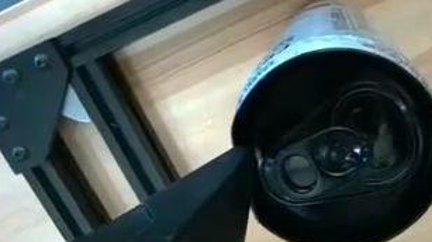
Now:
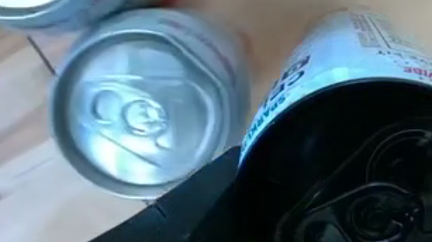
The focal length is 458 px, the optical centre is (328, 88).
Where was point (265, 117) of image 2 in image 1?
moved
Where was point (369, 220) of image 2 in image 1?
moved
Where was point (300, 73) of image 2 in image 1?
moved
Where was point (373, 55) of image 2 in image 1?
moved
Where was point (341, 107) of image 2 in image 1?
moved
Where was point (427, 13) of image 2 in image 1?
out of view
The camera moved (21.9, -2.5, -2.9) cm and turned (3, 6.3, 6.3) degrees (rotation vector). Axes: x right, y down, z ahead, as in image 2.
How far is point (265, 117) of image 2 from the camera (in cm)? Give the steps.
In image 1: it moved, so can't triangulate
Estimated depth ~ 8.4 cm
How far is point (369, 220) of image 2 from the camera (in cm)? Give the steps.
In image 1: it moved, so can't triangulate
Estimated depth ~ 8.3 cm
